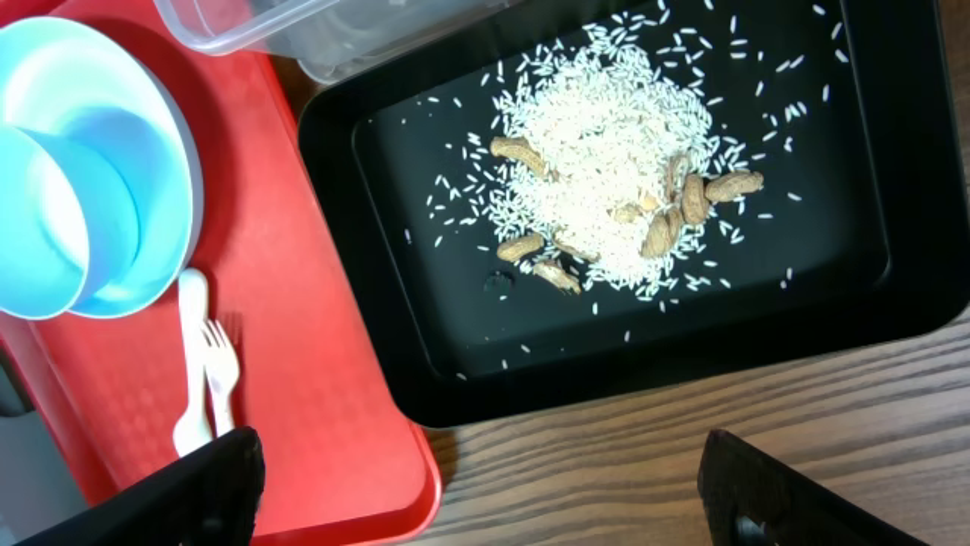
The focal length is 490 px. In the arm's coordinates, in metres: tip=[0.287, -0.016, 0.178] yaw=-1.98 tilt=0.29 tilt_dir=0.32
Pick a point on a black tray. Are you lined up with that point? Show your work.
Black tray: pixel (870, 240)
Going straight down, the gripper lands at: (546, 266)
Gap right in the image ≈ 0.155 m
Gap up in the image ≈ 0.020 m
Image right, in the arm's axes = (cos(yaw), sin(yaw)) = (cos(-1.98), sin(-1.98)) = (-0.398, -0.917)
Image up, in the arm's axes = (-sin(yaw), cos(yaw)) = (0.917, -0.398)
Move = gap right · image right + gap up · image up = 0.155 · (-0.398, -0.917) + 0.020 · (0.917, -0.398) = (-0.043, -0.150) m
New position = tip + move = (0.287, -0.016) + (-0.043, -0.150) = (0.244, -0.166) m
Distance to move = √((-0.043)² + (-0.150)²) = 0.156 m
Lined up (within 0.02 m)? 0.156 ≥ 0.02, so no
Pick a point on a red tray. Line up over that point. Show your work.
Red tray: pixel (352, 493)
Going straight down, the gripper lands at: (546, 266)
Gap right in the image ≈ -0.127 m
Gap up in the image ≈ -0.166 m
Image right, in the arm's axes = (cos(yaw), sin(yaw)) = (cos(-1.98), sin(-1.98)) = (-0.398, -0.917)
Image up, in the arm's axes = (-sin(yaw), cos(yaw)) = (0.917, -0.398)
Move = gap right · image right + gap up · image up = -0.127 · (-0.398, -0.917) + (-0.166) · (0.917, -0.398) = (-0.102, 0.183) m
New position = tip + move = (0.287, -0.016) + (-0.102, 0.183) = (0.185, 0.167) m
Distance to move = √((-0.102)² + 0.183²) = 0.210 m
Lined up already (within 0.02 m)? 0.210 ≥ 0.02, so no
